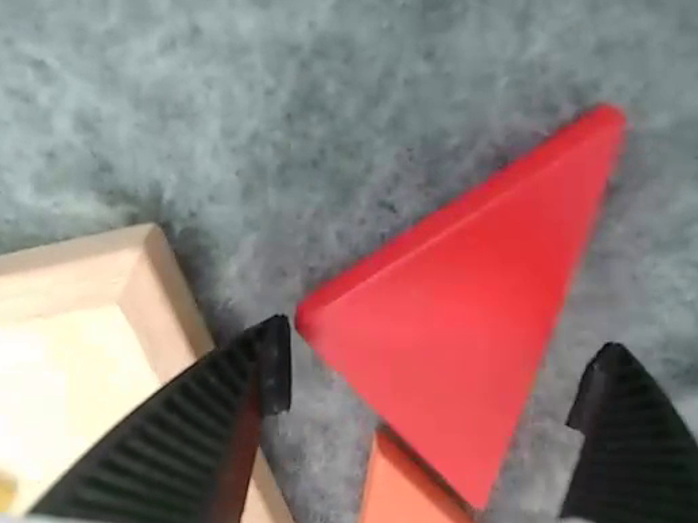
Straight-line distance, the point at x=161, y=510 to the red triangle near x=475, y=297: 2.4 inches.
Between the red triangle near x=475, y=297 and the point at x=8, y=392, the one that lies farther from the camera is the point at x=8, y=392.
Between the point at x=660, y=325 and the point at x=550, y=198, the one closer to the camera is the point at x=550, y=198.
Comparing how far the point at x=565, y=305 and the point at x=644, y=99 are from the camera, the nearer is the point at x=644, y=99.
